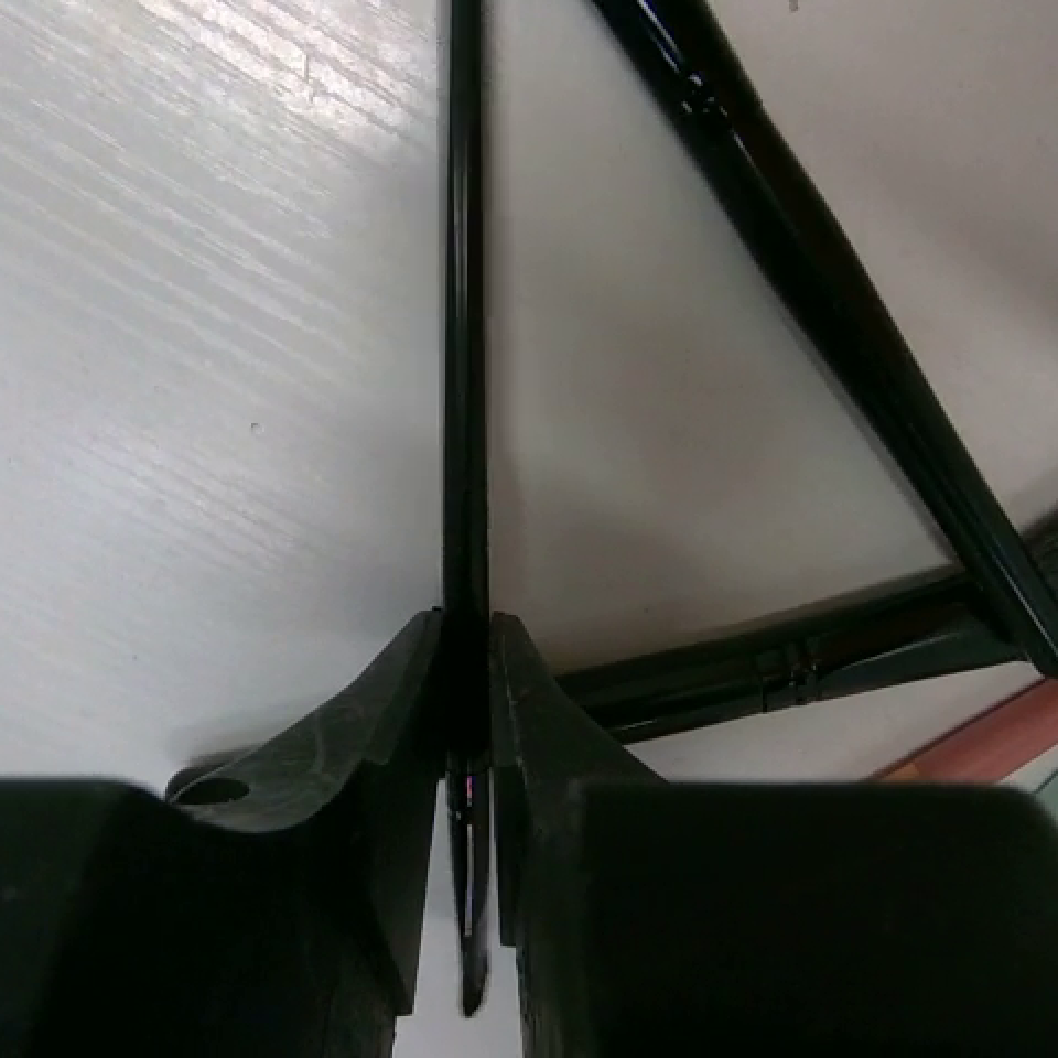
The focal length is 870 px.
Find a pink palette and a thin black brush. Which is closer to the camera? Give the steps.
Pink palette: pixel (1010, 739), depth ≈ 16.4 cm
Thin black brush: pixel (463, 331), depth ≈ 13.3 cm
Depths: 13.3 < 16.4
Closer: thin black brush
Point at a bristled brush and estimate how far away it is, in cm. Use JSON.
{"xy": [812, 655], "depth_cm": 15.3}
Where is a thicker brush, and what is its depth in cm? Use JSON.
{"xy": [834, 287], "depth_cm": 12.9}
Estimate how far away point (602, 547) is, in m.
0.150
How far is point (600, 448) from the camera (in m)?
0.143
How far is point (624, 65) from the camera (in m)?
0.122
